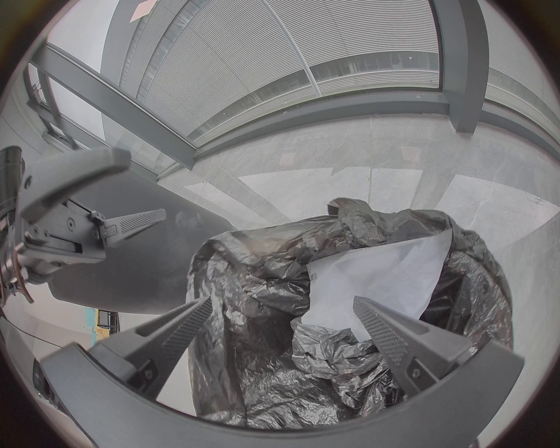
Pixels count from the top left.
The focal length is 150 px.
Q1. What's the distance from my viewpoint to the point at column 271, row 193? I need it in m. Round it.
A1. 0.47m from the camera.

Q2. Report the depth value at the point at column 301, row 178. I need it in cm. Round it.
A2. 44cm or so.

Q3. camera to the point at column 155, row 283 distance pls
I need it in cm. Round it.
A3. Close to 20cm.

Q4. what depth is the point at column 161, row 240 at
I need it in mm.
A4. Approximately 222mm.

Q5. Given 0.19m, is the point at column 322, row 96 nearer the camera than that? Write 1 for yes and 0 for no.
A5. 0

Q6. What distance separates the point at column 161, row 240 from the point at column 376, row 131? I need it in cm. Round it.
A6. 60cm

